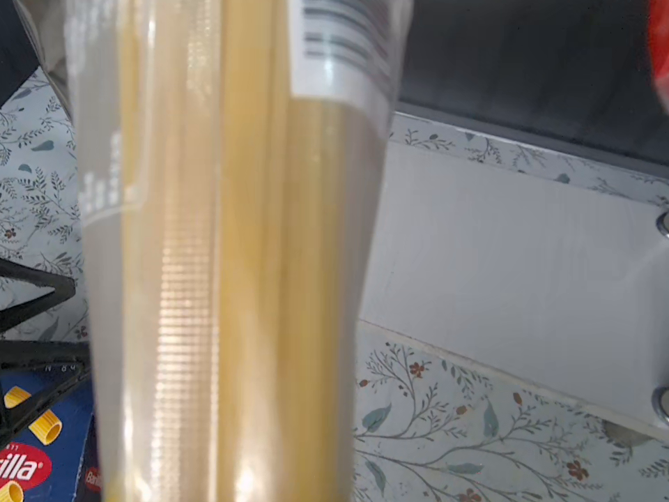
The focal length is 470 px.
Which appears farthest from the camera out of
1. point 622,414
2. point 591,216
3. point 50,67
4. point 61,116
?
point 61,116

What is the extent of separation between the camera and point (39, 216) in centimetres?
50.7

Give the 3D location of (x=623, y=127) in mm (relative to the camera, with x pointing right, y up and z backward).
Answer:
(312, 127, -621)

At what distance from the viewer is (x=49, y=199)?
1.705ft

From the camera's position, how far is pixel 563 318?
424 millimetres

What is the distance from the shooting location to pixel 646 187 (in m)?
0.601

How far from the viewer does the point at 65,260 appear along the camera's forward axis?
478mm

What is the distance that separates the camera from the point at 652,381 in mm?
402

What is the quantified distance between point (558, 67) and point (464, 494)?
43.6cm

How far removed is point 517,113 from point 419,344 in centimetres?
36.3

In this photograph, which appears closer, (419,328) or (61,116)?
(419,328)

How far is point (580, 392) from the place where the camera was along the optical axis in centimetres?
39.2

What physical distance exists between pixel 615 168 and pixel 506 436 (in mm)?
337

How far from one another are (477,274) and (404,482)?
6.93 inches

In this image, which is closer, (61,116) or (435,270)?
(435,270)

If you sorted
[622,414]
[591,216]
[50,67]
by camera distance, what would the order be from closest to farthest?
[50,67] → [622,414] → [591,216]

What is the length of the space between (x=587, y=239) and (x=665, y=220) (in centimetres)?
6.6

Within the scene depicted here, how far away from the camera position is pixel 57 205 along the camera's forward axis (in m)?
0.518

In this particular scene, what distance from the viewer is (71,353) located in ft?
0.835

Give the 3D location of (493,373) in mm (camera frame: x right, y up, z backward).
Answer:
(118, -91, -398)

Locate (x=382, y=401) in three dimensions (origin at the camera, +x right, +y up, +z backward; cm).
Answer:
(3.9, -12.8, -43.6)

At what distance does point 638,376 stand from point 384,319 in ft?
0.606
